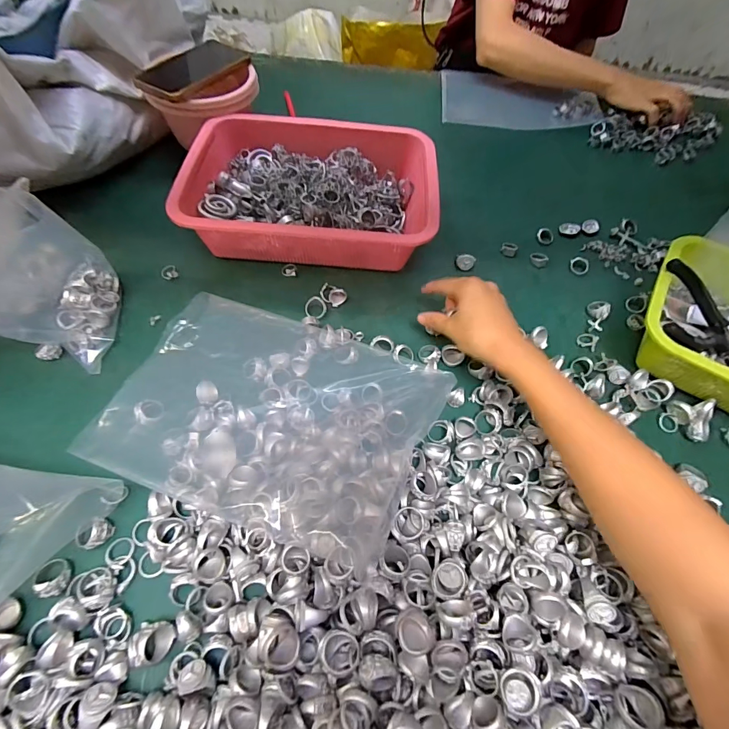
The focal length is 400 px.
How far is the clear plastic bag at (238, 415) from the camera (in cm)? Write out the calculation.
Edges: (95, 417), (389, 536)
Real size ≈ 30.3 cm
Size in pixels = sqrt((389 - 95)^2 + (536 - 417)^2) = 317 px
Depth = focal length * real size / size in pixels = 400 * 30.3 / 317 = 38.2 cm
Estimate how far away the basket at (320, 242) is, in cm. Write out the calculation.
Edges: (168, 193), (441, 215)
Real size ≈ 36.1 cm
Size in pixels = sqrt((441 - 168)^2 + (215 - 193)^2) = 274 px
Depth = focal length * real size / size in pixels = 400 * 36.1 / 274 = 52.7 cm
